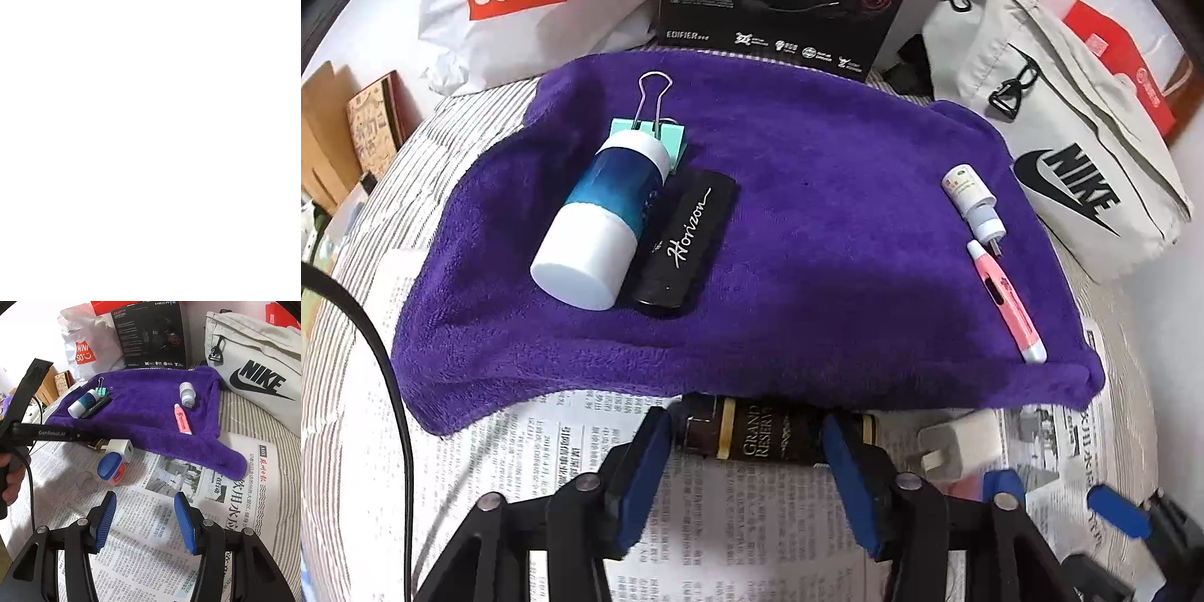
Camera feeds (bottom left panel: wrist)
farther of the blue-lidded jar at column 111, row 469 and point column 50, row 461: point column 50, row 461
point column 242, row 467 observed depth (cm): 14.4
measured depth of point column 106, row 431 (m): 0.215
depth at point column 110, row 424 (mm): 203
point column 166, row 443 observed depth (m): 0.177
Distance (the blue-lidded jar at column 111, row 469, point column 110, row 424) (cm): 7.7
